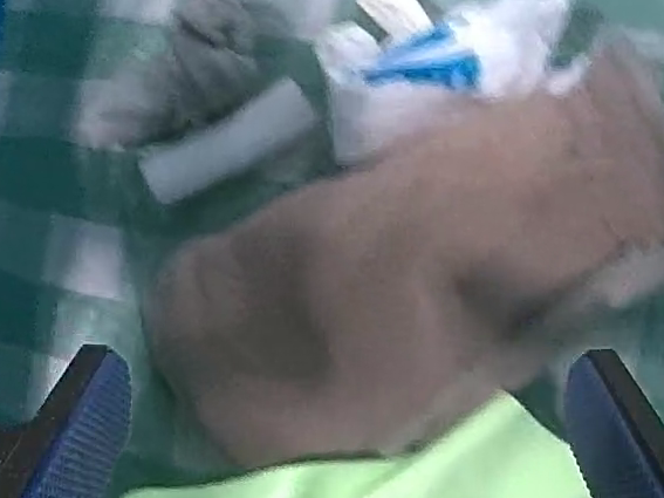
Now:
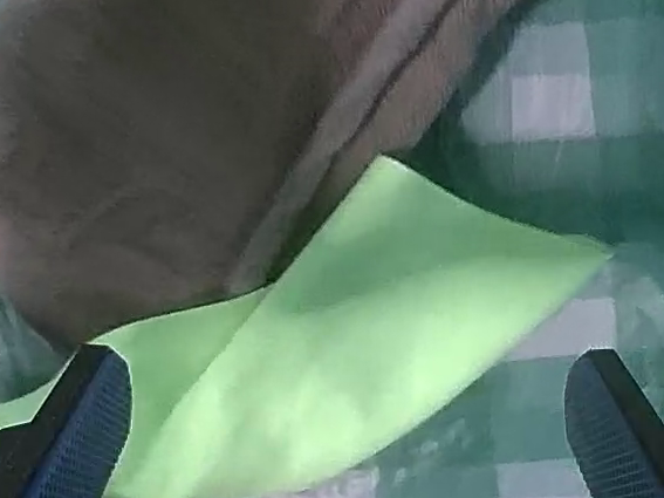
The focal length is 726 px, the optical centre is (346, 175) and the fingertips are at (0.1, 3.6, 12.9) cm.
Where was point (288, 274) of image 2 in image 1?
[423, 452]
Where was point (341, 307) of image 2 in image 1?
[451, 478]
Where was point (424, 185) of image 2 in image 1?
[523, 413]
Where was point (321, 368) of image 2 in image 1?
out of view
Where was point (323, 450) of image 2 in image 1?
out of view
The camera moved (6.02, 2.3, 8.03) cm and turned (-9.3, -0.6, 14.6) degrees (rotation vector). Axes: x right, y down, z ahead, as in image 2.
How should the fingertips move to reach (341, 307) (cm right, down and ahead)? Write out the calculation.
Same point in image 1: (451, 478)
Lens distortion: too large to triangulate
Depth ≈ 16.1 cm
Right of the camera = (x - centre x) · depth / focal length = (341 - 346) · 16.1 / 726 = -0.1 cm
Down from the camera = (y - centre y) · depth / focal length = (307 - 175) · 16.1 / 726 = 2.9 cm
Offset = (right, down, depth) - fingertips = (-0.1, 2.9, 16.1) - (0.1, 3.6, 12.9) = (-0.2, -0.7, 3.2) cm
Would closing now pinch that exact spot? no
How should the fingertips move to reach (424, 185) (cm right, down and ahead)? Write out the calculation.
Same point in image 1: (523, 413)
Lens distortion: too large to triangulate
Depth ≈ 16.1 cm
Right of the camera = (x - centre x) · depth / focal length = (424 - 346) · 16.1 / 726 = 1.7 cm
Down from the camera = (y - centre y) · depth / focal length = (185 - 175) · 16.1 / 726 = 0.2 cm
Offset = (right, down, depth) - fingertips = (1.7, 0.2, 16.1) - (0.1, 3.6, 12.9) = (1.6, -3.4, 3.2) cm
Would closing now pinch that exact spot? no
